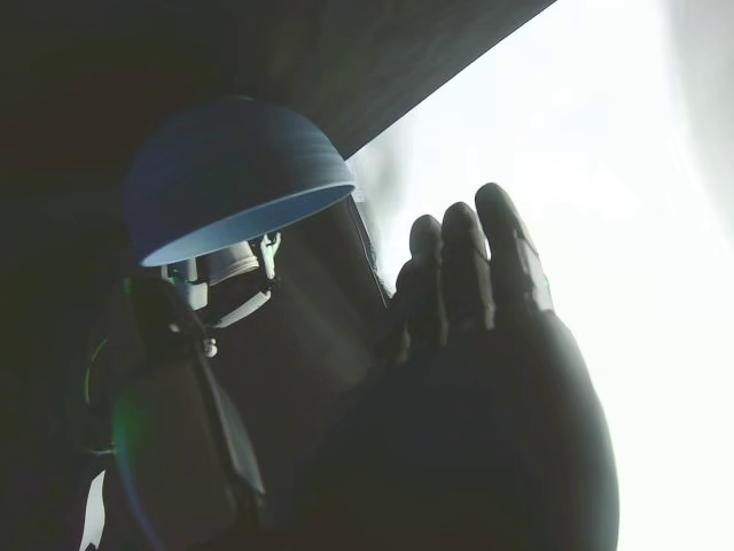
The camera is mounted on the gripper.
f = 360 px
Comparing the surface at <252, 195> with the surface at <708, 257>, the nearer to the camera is the surface at <252, 195>.
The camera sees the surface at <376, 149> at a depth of 46.7 cm.
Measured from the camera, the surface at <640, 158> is 30.6 cm away.
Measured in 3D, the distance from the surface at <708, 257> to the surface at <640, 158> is 10.9 cm.
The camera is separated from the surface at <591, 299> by 40.1 cm.
